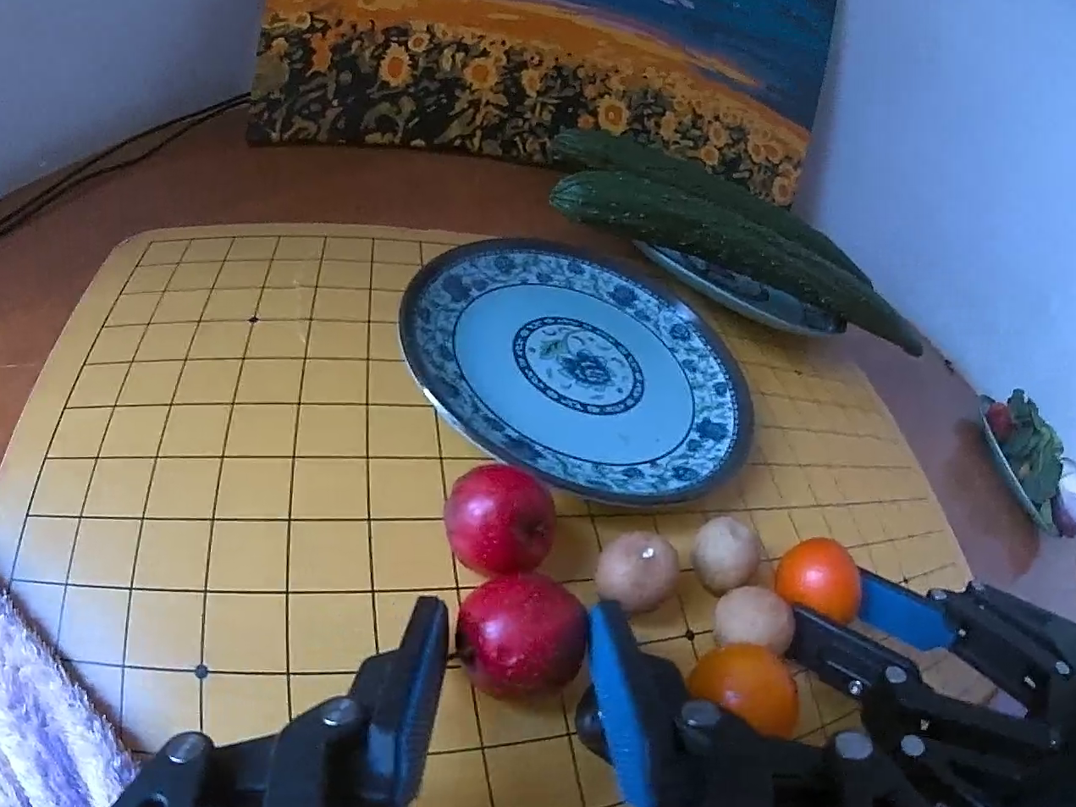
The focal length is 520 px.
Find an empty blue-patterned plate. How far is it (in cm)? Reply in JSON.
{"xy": [578, 377], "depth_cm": 20.1}
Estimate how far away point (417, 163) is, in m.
0.31
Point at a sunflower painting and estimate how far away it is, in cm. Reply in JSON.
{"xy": [536, 38], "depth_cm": 28.1}
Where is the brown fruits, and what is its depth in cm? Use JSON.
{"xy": [637, 572], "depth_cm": 13.6}
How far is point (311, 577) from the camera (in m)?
0.13
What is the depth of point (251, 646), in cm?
11.6
